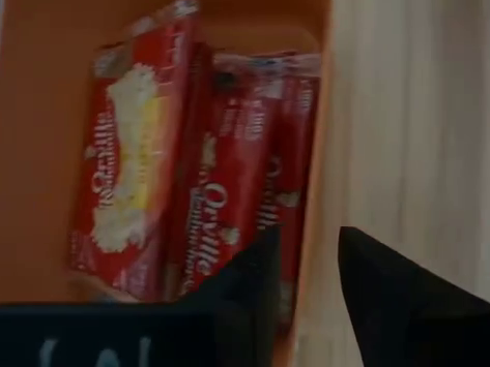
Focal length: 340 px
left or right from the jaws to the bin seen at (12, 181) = left
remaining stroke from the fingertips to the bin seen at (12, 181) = 94 millimetres
